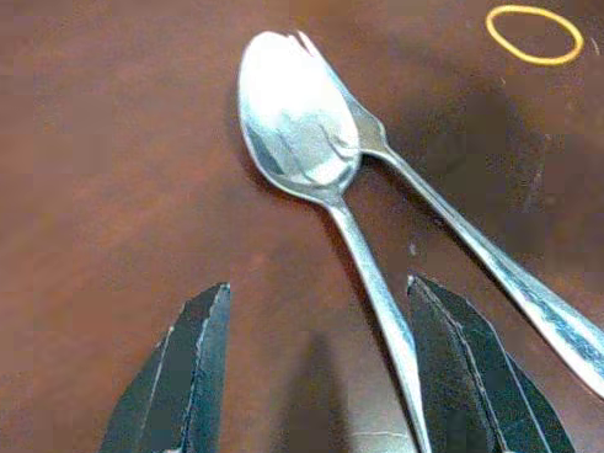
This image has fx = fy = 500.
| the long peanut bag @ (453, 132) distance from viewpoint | Not visible. |
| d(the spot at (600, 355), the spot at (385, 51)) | 146 mm. |
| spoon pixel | (299, 129) |
